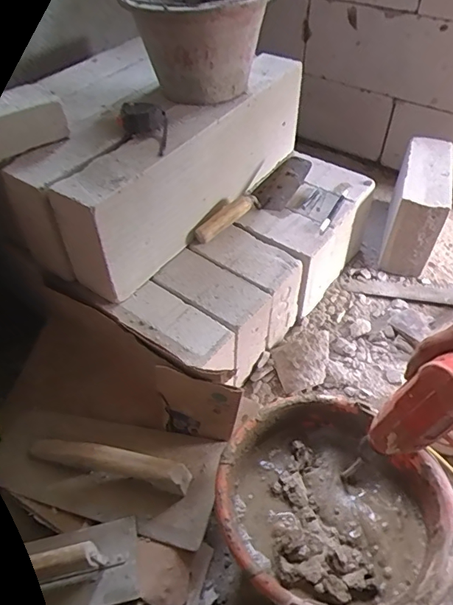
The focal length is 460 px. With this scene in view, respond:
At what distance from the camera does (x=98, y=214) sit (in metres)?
0.64

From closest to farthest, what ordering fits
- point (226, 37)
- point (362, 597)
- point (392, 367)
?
point (362, 597), point (226, 37), point (392, 367)

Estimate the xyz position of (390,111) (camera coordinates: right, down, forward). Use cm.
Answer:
(45.6, -53.2, 128.1)

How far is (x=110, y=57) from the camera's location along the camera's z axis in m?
0.96

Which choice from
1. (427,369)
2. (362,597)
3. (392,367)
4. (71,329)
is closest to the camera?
(427,369)

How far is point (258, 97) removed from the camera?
0.85 metres

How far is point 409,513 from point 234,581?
269 millimetres

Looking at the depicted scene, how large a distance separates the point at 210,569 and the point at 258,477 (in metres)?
0.17

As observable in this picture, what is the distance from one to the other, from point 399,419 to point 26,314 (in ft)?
2.94

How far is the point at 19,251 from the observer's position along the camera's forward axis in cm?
91.6

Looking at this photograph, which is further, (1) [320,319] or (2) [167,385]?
(1) [320,319]

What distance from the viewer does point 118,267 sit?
72.6cm

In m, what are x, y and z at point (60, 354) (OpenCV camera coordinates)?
(-0.300, 0.093, 0.832)

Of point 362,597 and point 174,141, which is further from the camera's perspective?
point 174,141

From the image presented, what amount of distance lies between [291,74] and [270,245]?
0.36 metres

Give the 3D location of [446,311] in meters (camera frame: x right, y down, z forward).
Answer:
(0.475, 0.019, 0.991)

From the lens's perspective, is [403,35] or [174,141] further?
[403,35]

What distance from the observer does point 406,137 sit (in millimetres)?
1269

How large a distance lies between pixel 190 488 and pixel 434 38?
3.753 feet

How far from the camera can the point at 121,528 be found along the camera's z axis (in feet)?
2.24

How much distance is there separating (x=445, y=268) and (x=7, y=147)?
95.4 cm

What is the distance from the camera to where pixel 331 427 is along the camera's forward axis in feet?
2.26

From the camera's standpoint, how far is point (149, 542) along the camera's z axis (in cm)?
66.6
